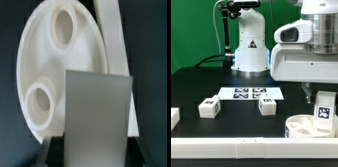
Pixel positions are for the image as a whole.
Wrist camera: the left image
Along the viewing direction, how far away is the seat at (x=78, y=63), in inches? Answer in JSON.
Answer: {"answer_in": 6}
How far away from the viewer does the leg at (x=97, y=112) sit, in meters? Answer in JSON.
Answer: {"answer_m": 0.08}
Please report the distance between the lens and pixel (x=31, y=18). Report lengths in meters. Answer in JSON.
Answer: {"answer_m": 0.13}
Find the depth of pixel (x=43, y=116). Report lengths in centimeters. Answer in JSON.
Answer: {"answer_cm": 15}
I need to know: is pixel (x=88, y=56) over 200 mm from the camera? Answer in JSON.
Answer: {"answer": false}
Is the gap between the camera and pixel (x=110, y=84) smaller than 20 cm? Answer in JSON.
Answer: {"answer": true}
